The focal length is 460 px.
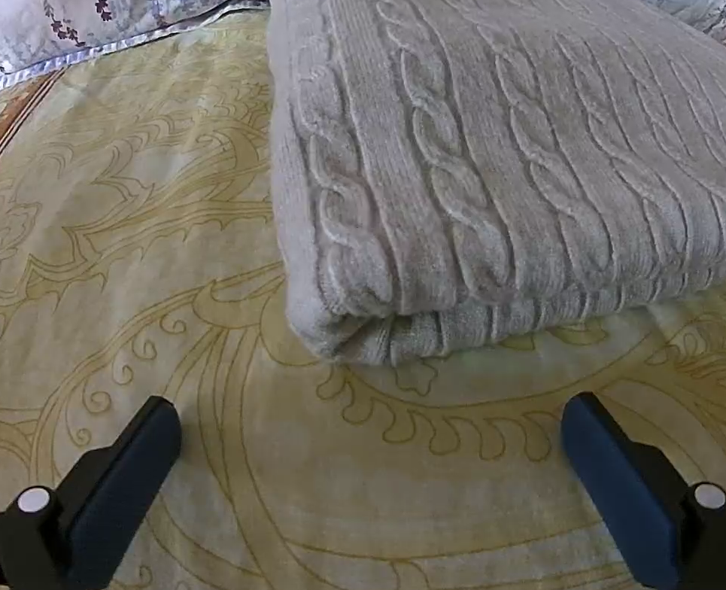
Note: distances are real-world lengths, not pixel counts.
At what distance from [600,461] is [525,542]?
0.027 meters

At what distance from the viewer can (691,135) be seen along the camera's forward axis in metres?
0.127

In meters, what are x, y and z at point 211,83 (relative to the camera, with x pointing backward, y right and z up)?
(-0.216, -0.081, 0.110)

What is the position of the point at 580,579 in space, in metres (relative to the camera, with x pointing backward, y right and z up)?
(-0.086, 0.051, -0.069)

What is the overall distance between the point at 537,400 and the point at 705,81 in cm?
15.4

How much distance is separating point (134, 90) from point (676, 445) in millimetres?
299

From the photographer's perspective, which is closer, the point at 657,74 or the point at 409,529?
the point at 409,529

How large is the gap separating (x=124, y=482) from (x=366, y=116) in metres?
0.106

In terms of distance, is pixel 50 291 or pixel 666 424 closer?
pixel 666 424

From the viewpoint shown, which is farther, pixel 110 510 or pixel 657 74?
pixel 657 74

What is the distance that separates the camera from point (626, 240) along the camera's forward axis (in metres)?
0.102

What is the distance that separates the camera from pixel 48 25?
230 millimetres

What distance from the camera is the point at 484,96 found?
11.8cm

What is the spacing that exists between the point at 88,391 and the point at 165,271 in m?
0.048

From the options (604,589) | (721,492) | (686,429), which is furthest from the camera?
(686,429)

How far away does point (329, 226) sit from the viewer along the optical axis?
0.104m

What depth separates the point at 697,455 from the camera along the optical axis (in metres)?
0.101

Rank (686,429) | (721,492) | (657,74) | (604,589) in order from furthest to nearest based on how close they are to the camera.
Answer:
1. (657,74)
2. (686,429)
3. (604,589)
4. (721,492)

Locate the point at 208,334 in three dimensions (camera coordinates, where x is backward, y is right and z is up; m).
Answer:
(-0.130, -0.045, -0.012)

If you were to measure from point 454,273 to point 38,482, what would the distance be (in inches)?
4.98

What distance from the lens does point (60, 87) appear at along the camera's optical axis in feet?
0.805

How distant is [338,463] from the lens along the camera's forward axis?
108 mm

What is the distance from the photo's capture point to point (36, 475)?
3.98 inches
